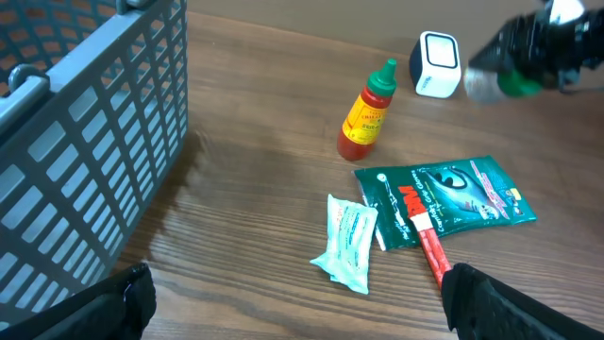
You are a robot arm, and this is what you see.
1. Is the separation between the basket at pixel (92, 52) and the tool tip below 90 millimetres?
No
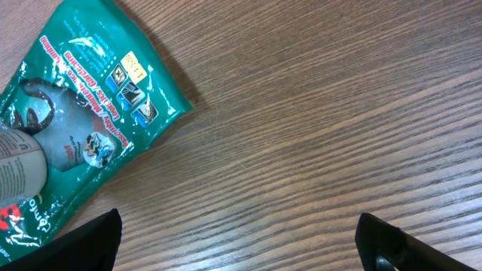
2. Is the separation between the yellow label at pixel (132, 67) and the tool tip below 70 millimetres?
No
